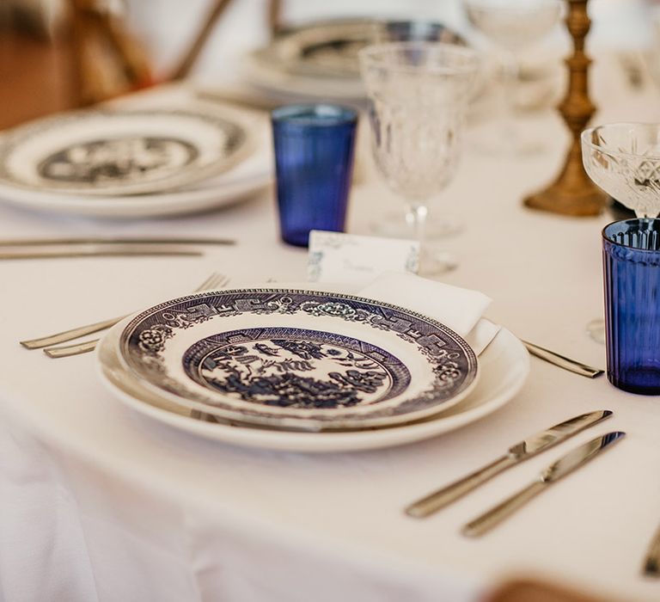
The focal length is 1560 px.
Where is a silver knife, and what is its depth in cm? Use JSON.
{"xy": [505, 463], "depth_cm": 99.6}
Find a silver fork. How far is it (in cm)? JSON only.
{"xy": [101, 325], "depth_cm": 119.1}
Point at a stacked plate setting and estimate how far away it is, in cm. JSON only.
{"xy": [304, 370], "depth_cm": 106.8}
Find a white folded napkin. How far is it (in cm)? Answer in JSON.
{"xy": [437, 304], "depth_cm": 115.6}
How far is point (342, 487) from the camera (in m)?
0.969
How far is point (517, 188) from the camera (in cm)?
160.3
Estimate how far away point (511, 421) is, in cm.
105.5
